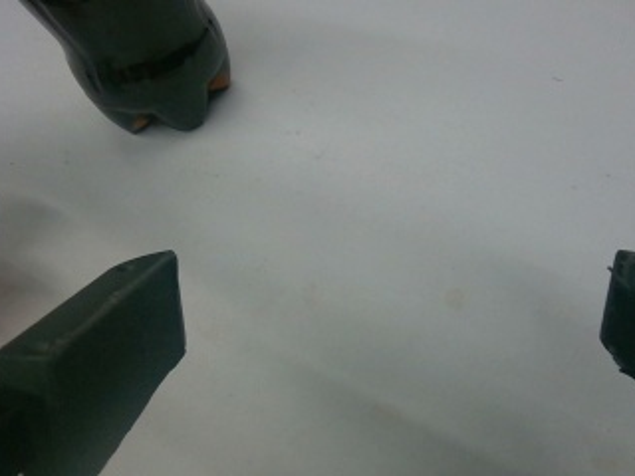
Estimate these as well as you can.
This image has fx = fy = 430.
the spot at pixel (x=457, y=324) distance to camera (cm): 12.7
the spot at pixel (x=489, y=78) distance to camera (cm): 18.3
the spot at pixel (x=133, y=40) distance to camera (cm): 15.5
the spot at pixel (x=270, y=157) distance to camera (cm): 17.7
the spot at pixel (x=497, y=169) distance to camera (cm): 15.6
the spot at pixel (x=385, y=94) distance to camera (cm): 18.7
